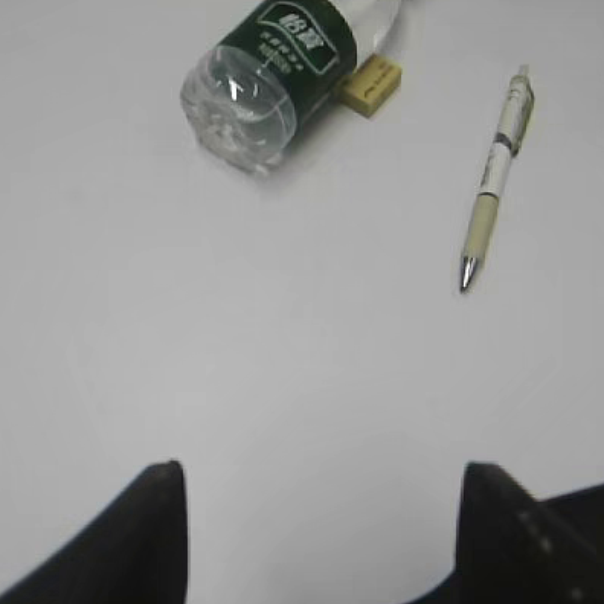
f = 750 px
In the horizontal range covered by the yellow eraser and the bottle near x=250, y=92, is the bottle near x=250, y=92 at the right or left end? left
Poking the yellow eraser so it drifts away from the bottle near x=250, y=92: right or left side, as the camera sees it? left
